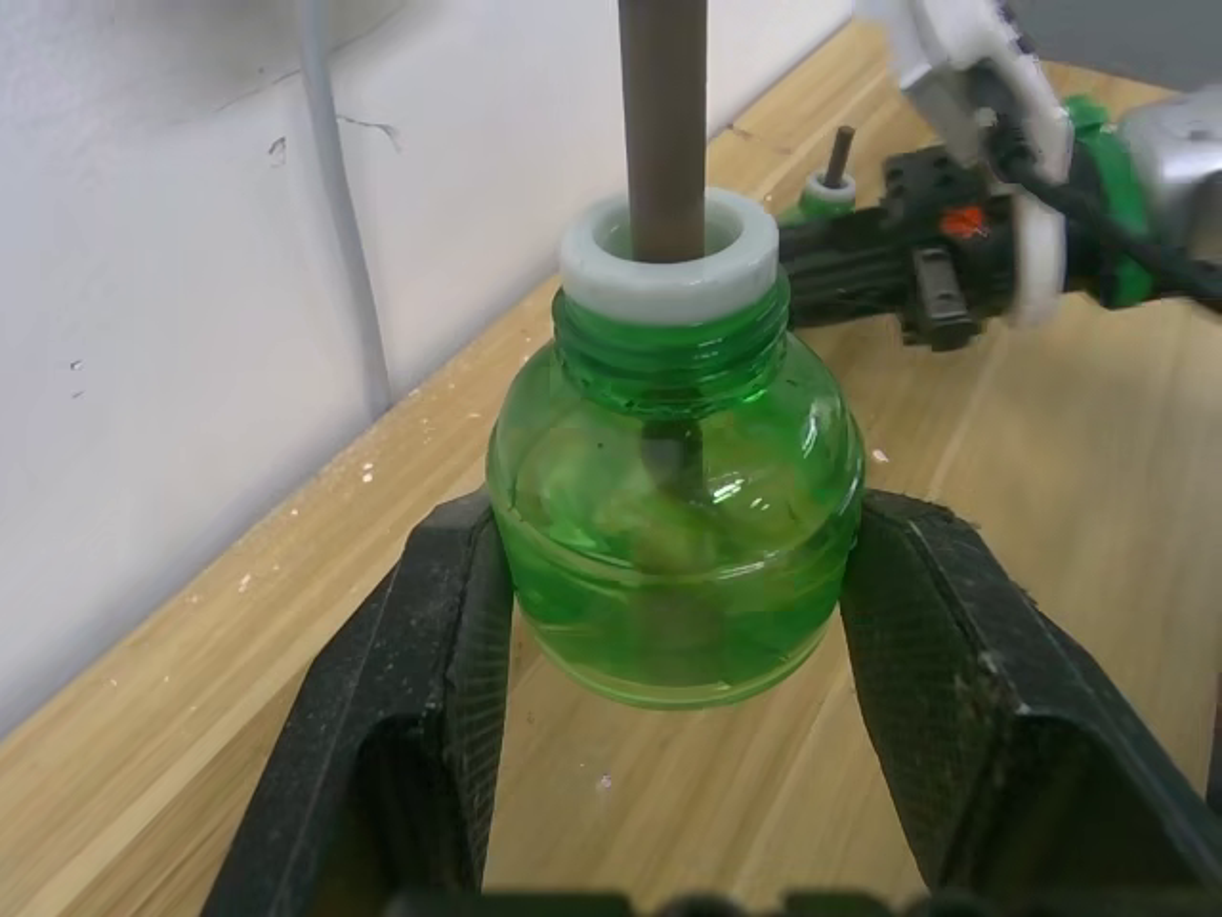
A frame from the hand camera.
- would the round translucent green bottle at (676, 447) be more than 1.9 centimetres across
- Yes
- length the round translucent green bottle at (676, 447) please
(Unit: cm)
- Around 5.8 centimetres, longest side.
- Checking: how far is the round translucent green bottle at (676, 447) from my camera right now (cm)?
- It's about 7.5 centimetres away.
